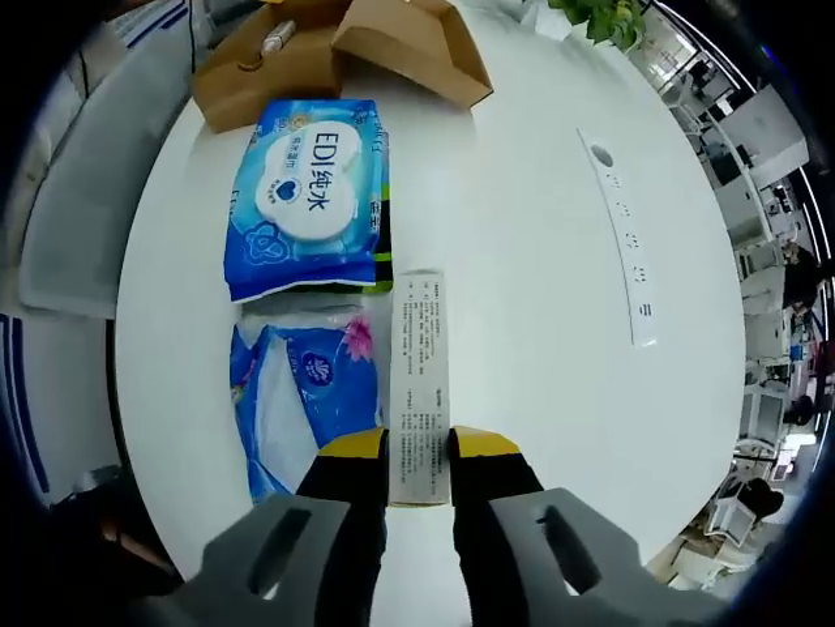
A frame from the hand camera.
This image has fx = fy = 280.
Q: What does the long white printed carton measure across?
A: 26 mm
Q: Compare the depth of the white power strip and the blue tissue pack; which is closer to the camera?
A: the blue tissue pack
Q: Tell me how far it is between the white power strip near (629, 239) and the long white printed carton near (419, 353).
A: 296 mm
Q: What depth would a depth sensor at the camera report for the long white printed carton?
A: 131 mm
